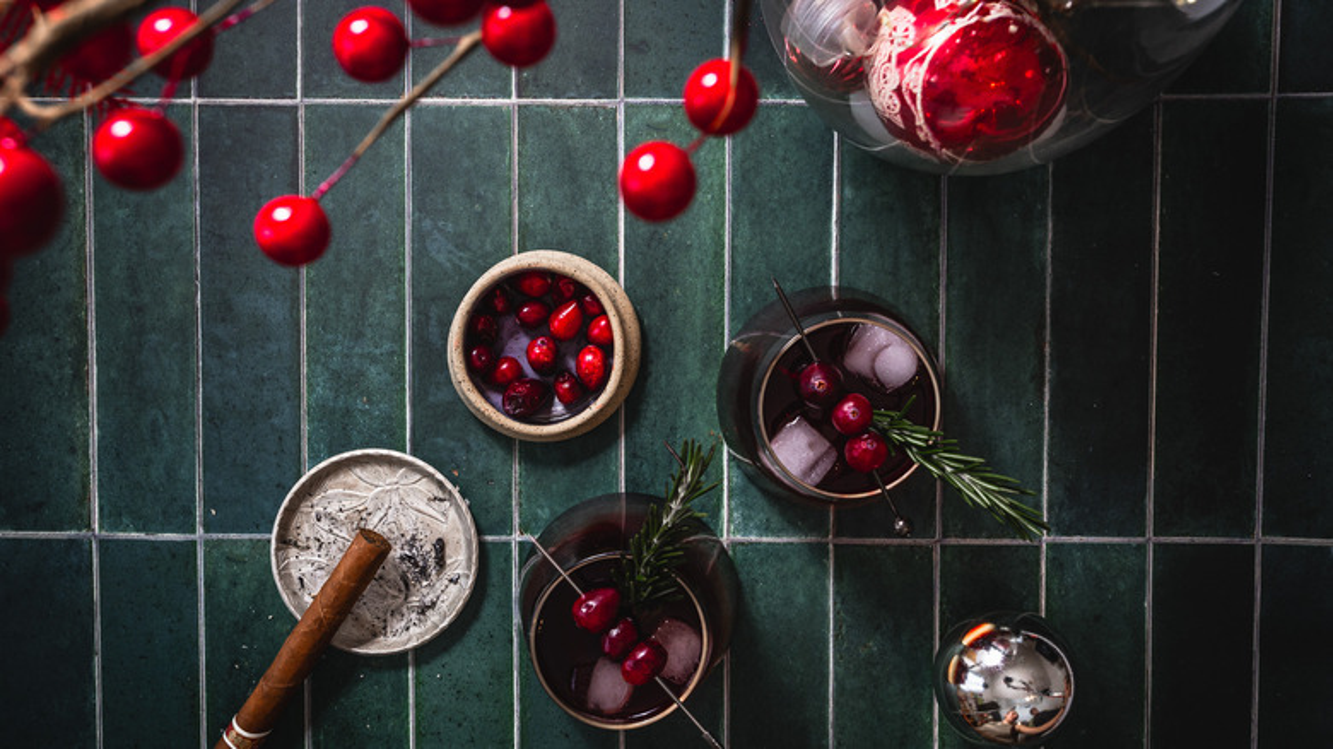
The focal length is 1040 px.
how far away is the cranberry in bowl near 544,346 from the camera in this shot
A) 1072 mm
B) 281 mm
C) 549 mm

C) 549 mm

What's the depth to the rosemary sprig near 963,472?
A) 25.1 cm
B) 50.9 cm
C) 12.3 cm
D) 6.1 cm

B) 50.9 cm

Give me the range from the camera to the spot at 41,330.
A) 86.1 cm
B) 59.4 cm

B) 59.4 cm

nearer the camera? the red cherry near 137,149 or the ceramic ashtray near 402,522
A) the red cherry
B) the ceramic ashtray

A) the red cherry

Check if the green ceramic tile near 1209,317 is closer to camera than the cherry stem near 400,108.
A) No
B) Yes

A) No

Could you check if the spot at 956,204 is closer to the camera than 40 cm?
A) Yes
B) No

B) No

